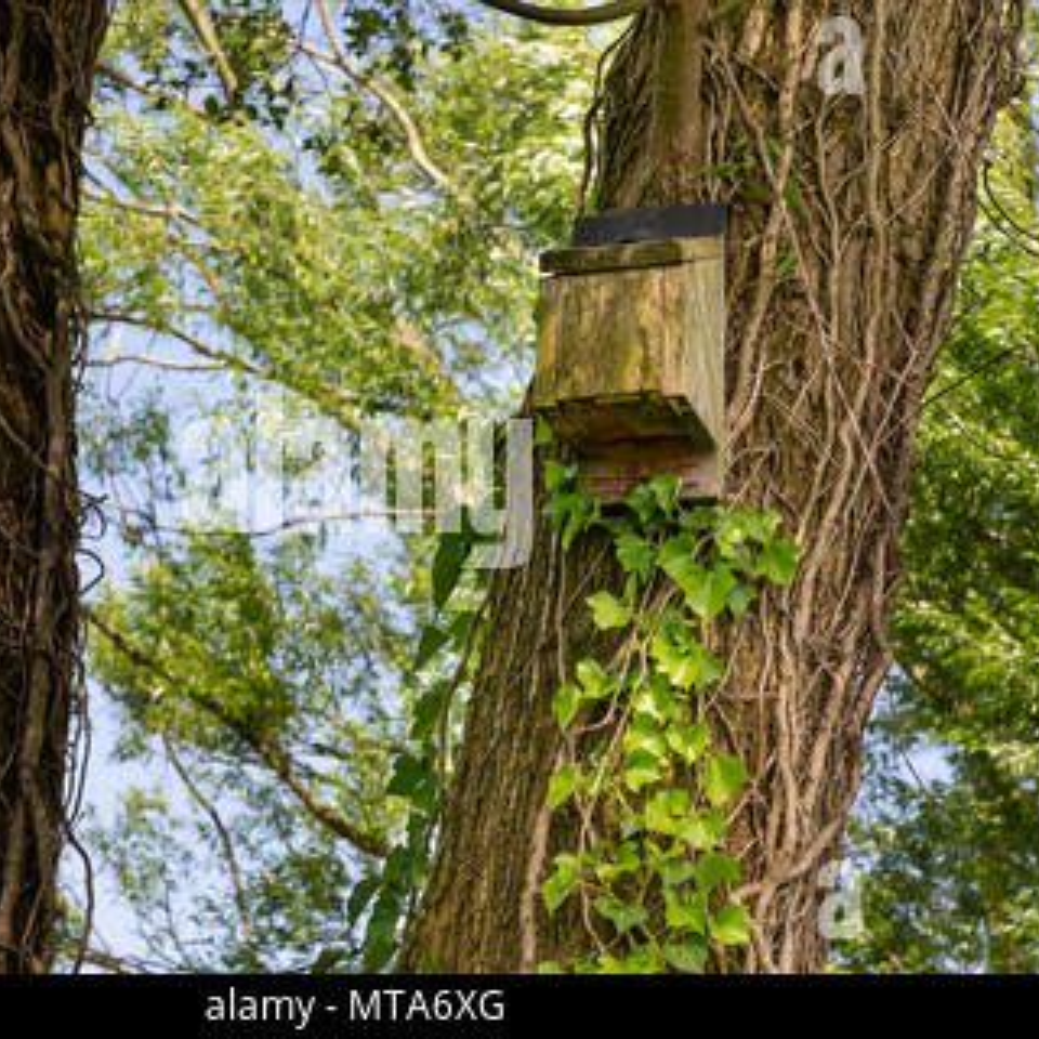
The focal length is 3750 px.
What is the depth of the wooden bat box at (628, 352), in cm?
467.6
